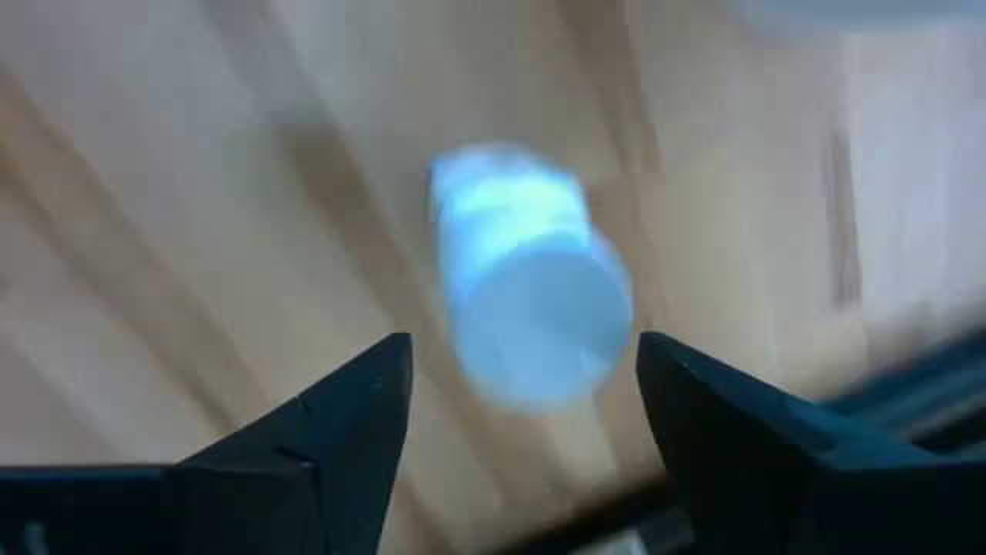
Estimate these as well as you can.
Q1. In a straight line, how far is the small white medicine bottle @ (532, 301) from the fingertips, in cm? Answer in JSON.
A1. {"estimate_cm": 2}

